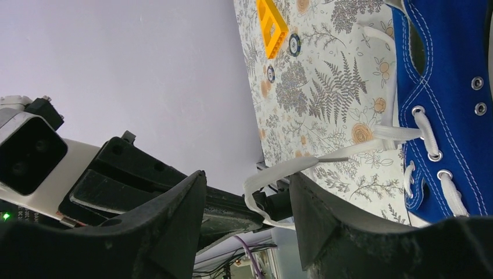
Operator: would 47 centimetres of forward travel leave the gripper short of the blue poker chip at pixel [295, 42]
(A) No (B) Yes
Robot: (A)
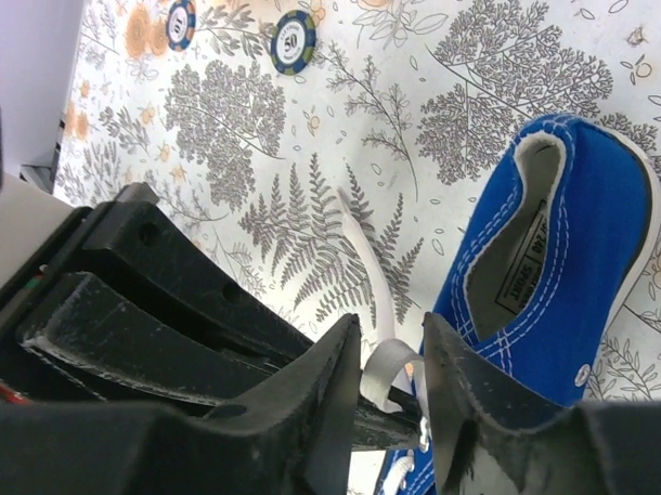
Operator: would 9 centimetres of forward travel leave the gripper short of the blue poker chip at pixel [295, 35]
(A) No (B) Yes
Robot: (B)
